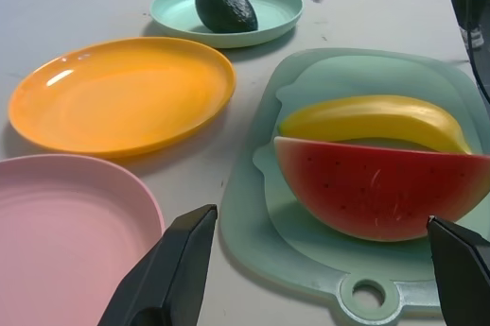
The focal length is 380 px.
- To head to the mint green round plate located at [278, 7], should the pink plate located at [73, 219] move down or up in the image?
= up
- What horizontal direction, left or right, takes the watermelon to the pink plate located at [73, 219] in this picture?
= left
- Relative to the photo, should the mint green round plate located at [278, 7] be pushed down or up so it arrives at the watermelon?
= down
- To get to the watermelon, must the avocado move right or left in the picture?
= right
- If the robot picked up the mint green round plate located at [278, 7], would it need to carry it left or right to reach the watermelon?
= right
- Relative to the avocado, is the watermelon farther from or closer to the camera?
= closer
